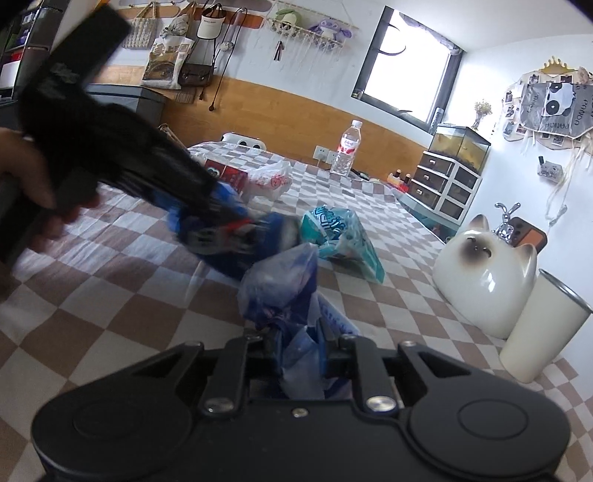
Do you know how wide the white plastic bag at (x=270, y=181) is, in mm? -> Looks like 58 millimeters.
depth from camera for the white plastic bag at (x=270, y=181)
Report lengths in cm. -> The depth is 33.9 centimeters.
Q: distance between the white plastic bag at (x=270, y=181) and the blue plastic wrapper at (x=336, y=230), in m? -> I'd say 0.113 meters.
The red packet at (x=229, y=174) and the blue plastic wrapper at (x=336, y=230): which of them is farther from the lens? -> the red packet
